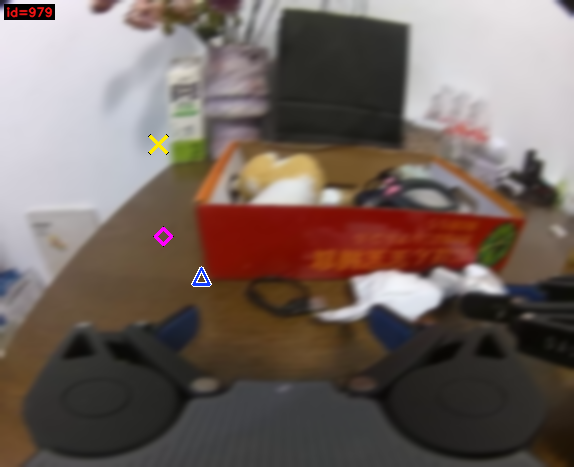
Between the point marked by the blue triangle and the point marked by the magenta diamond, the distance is 90 mm.
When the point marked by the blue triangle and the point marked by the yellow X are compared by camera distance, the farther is the point marked by the yellow X.
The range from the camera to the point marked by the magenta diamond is 280 mm.
